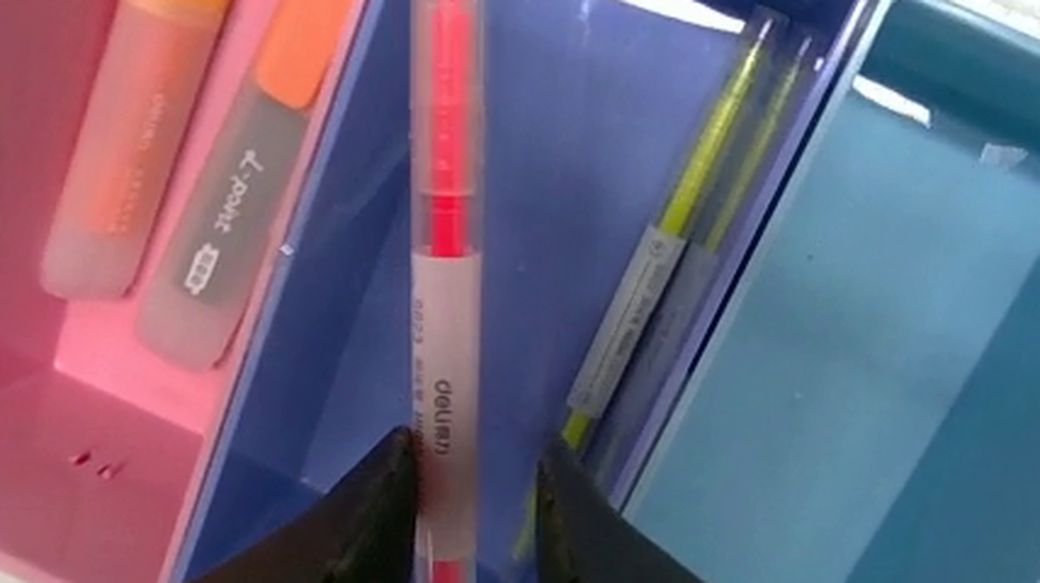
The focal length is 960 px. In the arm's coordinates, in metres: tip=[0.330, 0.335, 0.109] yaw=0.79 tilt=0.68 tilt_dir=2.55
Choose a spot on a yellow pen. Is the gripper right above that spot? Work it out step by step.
Yellow pen: at (674, 248)
Going straight down, the gripper lands at: (475, 453)
Error right in the image ≈ 0.030 m
Error up in the image ≈ 0.022 m
Image right, in the arm's axes = (cos(yaw), sin(yaw)) = (cos(0.79), sin(0.79)) = (0.704, 0.710)
Image up, in the arm's axes = (-sin(yaw), cos(yaw)) = (-0.710, 0.704)
Move = error right * image right + error up * image up = 0.030 * (0.704, 0.710) + 0.022 * (-0.710, 0.704) = (0.005, 0.037) m
Goal = tip + move = (0.330, 0.335) + (0.005, 0.037) = (0.335, 0.372) m
Distance to move = sqrt(0.005^2 + 0.037^2) = 0.037 m
Lined up (within 0.02 m)? 0.037 >= 0.02, so no
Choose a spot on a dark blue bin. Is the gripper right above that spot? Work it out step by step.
Dark blue bin: at (564, 115)
Going straight down, the gripper lands at: (475, 453)
Error right in the image ≈ 0.003 m
Error up in the image ≈ 0.052 m
Image right, in the arm's axes = (cos(yaw), sin(yaw)) = (cos(0.79), sin(0.79)) = (0.704, 0.710)
Image up, in the arm's axes = (-sin(yaw), cos(yaw)) = (-0.710, 0.704)
Move = error right * image right + error up * image up = 0.003 * (0.704, 0.710) + 0.052 * (-0.710, 0.704) = (-0.035, 0.039) m
Goal = tip + move = (0.330, 0.335) + (-0.035, 0.039) = (0.295, 0.374) m
Distance to move = sqrt((-0.035)^2 + 0.039^2) = 0.052 m
Lined up (within 0.02 m)? 0.052 >= 0.02, so no
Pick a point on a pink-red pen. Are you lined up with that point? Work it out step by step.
Pink-red pen: at (443, 188)
Going straight down, the gripper lands at: (475, 453)
Error right in the image ≈ -0.002 m
Error up in the image ≈ 0.042 m
Image right, in the arm's axes = (cos(yaw), sin(yaw)) = (cos(0.79), sin(0.79)) = (0.704, 0.710)
Image up, in the arm's axes = (-sin(yaw), cos(yaw)) = (-0.710, 0.704)
Move = error right * image right + error up * image up = -0.002 * (0.704, 0.710) + 0.042 * (-0.710, 0.704) = (-0.031, 0.028) m
Goal = tip + move = (0.330, 0.335) + (-0.031, 0.028) = (0.299, 0.363) m
Distance to move = sqrt((-0.031)^2 + 0.028^2) = 0.042 m
Lined up (within 0.02 m)? 0.042 >= 0.02, so no
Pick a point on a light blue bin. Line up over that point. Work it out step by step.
Light blue bin: at (953, 334)
Going straight down, the gripper lands at: (475, 453)
Error right in the image ≈ 0.096 m
Error up in the image ≈ 0.004 m
Image right, in the arm's axes = (cos(yaw), sin(yaw)) = (cos(0.79), sin(0.79)) = (0.704, 0.710)
Image up, in the arm's axes = (-sin(yaw), cos(yaw)) = (-0.710, 0.704)
Move = error right * image right + error up * image up = 0.096 * (0.704, 0.710) + 0.004 * (-0.710, 0.704) = (0.065, 0.071) m
Goal = tip + move = (0.330, 0.335) + (0.065, 0.071) = (0.395, 0.406) m
Distance to move = sqrt(0.065^2 + 0.071^2) = 0.096 m
Lined up before the move (within 0.02 m)? 0.096 >= 0.02, so no
